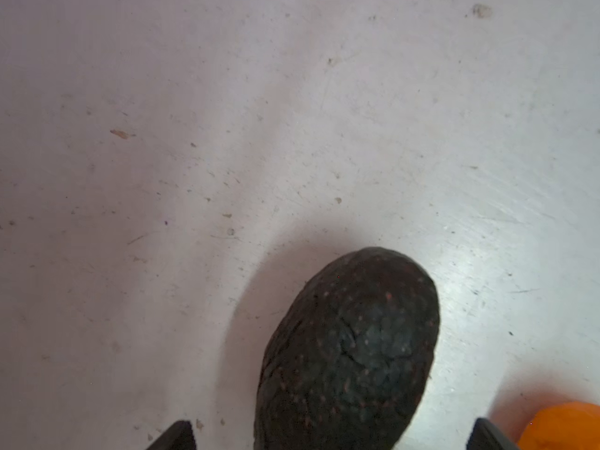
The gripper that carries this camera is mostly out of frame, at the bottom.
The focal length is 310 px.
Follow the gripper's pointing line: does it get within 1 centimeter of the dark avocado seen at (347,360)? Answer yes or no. No.
